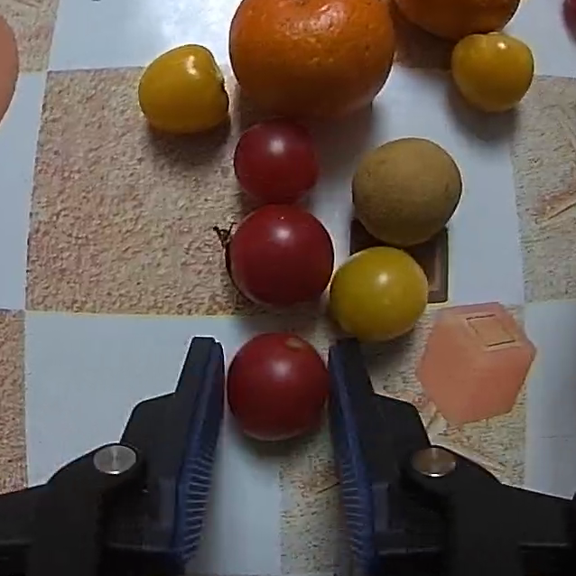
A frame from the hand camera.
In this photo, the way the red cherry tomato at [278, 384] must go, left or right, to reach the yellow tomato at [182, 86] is left.
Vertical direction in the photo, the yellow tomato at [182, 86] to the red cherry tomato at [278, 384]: down.
